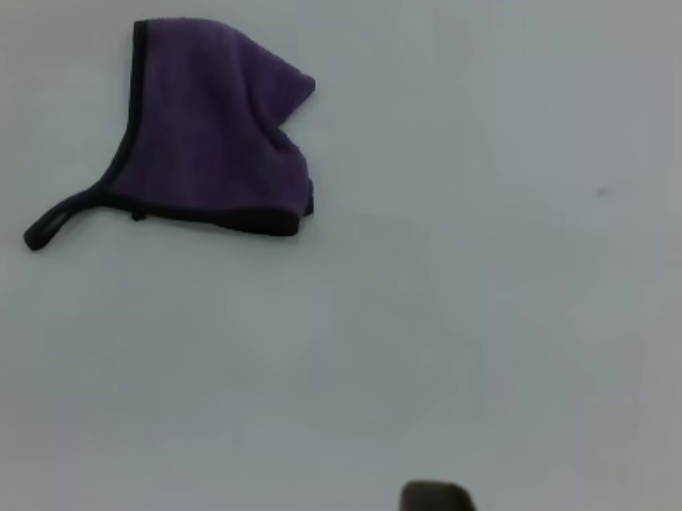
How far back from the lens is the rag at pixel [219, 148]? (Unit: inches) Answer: The camera is 22.6 inches from the rag at pixel [219, 148].
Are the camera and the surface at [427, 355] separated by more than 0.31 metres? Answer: yes
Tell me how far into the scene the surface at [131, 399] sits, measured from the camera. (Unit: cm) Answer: It's about 50.1 centimetres away.
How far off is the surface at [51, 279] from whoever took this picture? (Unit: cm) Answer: Estimated at 53.2 centimetres.
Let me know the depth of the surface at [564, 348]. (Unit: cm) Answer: About 53.2 centimetres from the camera.
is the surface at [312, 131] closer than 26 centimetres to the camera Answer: no
